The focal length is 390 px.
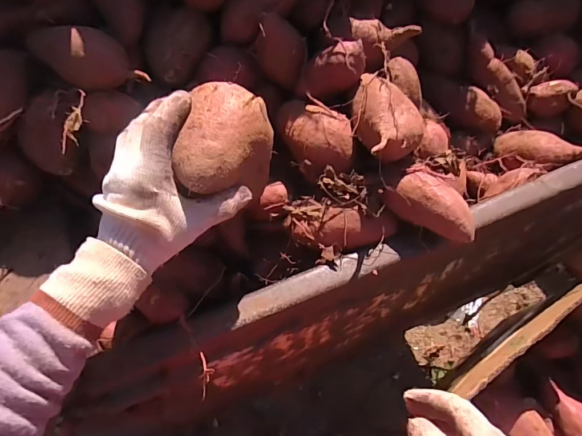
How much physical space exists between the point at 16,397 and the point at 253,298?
7.92 inches

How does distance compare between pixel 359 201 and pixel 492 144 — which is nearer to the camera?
pixel 359 201

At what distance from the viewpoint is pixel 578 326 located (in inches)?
22.01

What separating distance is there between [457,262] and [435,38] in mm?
334

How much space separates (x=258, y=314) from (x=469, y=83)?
0.462m

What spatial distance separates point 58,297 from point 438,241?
1.157 feet

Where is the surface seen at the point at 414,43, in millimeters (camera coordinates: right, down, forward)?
(185, -261, 579)

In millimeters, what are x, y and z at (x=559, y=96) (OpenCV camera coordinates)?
(390, -176, 563)

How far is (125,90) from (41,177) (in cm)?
13.8

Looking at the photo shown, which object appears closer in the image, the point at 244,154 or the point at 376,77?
the point at 244,154

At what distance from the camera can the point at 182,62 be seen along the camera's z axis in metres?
0.430

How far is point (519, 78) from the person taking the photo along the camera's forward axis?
0.578 m

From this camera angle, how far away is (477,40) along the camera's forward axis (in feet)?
1.841

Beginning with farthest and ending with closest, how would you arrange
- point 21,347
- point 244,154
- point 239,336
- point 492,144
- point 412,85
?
point 492,144 → point 412,85 → point 239,336 → point 244,154 → point 21,347

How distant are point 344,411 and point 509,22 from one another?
1074 mm

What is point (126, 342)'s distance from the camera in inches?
15.57

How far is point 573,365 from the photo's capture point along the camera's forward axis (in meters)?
0.558

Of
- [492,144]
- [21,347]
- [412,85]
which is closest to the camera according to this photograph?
[21,347]

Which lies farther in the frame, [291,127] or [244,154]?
[291,127]

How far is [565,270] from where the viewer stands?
4.230 feet

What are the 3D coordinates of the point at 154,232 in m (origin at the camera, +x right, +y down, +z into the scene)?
(-0.108, 0.012, 0.307)

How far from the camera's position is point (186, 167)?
308mm

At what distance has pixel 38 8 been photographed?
1.299 feet
